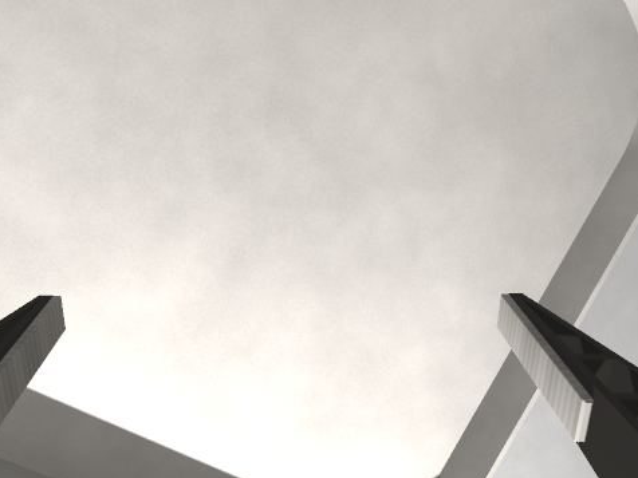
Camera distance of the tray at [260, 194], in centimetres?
Roughly 23.3 centimetres from the viewpoint.

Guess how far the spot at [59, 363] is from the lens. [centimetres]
That's 22.2 centimetres.

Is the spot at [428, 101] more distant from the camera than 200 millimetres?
yes

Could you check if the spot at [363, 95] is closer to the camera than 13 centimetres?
no

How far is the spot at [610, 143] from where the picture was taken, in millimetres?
273 millimetres from the camera.

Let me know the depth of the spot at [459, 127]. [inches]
It's 9.9 inches away.

